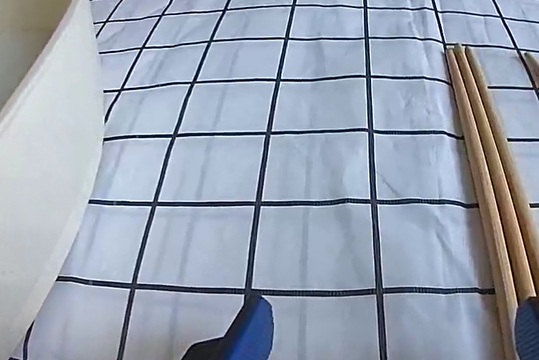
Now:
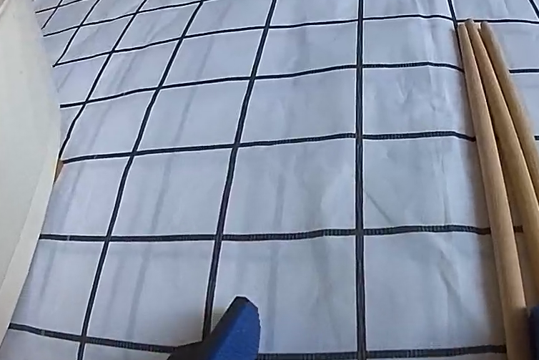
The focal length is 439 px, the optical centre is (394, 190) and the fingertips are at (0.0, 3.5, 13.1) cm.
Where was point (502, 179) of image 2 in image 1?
[486, 170]
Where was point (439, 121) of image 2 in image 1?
[433, 122]
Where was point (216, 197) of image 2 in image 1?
[253, 173]
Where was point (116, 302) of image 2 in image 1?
[165, 257]
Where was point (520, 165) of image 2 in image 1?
[496, 162]
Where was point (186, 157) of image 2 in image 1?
[224, 140]
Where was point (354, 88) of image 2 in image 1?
[365, 93]
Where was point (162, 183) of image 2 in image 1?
[204, 160]
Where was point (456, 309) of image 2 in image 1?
[449, 261]
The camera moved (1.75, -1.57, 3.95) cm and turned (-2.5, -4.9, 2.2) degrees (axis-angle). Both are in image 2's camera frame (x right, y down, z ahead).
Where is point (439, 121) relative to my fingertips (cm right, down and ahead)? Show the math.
In image 1: (433, 122)
Lens distortion: small
With the camera's turn undone = (433, 122) rotated by (2.5, 4.9, -2.2) degrees = (469, 99)
Parallax in x = 469 - 439 = 30 px
Pixels from centre = 469 - 394 = 75 px
Depth = (focal length × move right - pixels from centre × move ahead) / parallax = (439 × 1.75 - 75 × 3.95) / 30 = (768.25 - 296.25) / 30 = 472 / 30 = 15.7 cm
Right of the camera = (x - centre x) × depth / focal length = (439 - 394) × 15.7 / 439 = 1.6 cm
Down from the camera = (y - centre y) × depth / focal length = (121 - 190) × 15.7 / 439 = -2.5 cm
Offset = (right, down, depth) - fingertips = (1.6, -2.5, 15.7) - (0.0, 3.5, 13.1) = (1.6, -6.0, 2.6) cm
Between the fingers? no
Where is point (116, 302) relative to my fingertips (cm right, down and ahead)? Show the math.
In image 1: (165, 257)
Lens distortion: too large to triangulate
Estimated depth ≈ 12.0 cm
Right of the camera ≈ -9.1 cm
Down from the camera ≈ 3.7 cm
Offset = (right, down, depth) - fingertips = (-9.1, 3.7, 12.0) - (0.0, 3.5, 13.1) = (-9.1, 0.2, -1.1) cm
Between the fingers? no
